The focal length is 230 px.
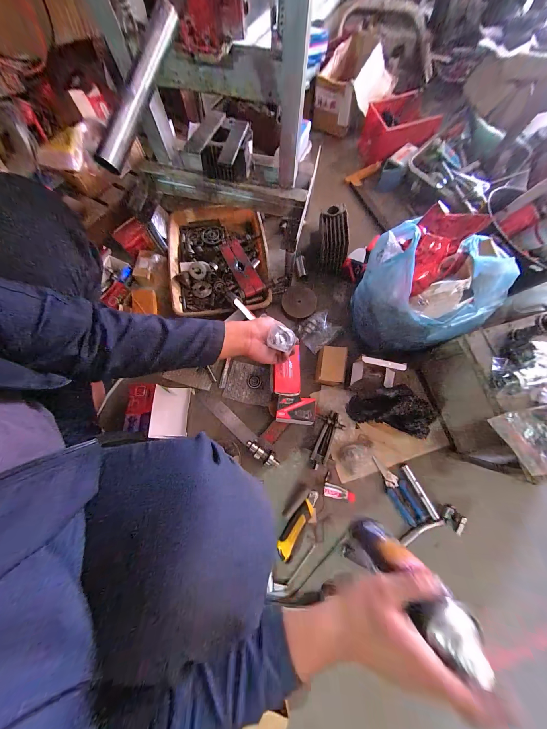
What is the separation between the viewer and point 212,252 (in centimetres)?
69.7

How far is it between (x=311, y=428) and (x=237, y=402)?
0.660ft

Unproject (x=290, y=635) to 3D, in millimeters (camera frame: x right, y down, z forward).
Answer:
(20, 318, 272)

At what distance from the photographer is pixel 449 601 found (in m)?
0.252

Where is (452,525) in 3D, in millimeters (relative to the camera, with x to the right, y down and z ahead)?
(398, 358, 515)

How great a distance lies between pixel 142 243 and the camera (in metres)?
0.695

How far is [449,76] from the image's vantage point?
918 mm

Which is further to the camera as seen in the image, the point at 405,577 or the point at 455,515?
the point at 455,515

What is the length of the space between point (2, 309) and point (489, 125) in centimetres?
143.5

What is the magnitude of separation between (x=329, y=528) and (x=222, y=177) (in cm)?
86.7

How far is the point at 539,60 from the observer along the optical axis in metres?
0.695

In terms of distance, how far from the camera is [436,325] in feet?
1.312

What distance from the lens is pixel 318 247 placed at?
0.697m

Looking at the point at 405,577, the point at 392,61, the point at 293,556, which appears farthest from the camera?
the point at 392,61

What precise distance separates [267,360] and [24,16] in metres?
0.653

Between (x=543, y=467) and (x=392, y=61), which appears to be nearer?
(x=543, y=467)

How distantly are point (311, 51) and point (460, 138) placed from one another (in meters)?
0.608

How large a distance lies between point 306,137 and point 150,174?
0.495 metres

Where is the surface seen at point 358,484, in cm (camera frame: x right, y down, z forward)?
(21.0, 29.7, 57.4)

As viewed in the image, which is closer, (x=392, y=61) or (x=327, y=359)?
(x=327, y=359)

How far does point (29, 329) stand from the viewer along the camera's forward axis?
273 millimetres

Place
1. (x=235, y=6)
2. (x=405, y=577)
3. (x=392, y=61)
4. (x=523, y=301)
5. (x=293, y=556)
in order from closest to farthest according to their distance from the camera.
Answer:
(x=405, y=577) < (x=235, y=6) < (x=293, y=556) < (x=523, y=301) < (x=392, y=61)

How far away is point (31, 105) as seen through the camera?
0.547 metres
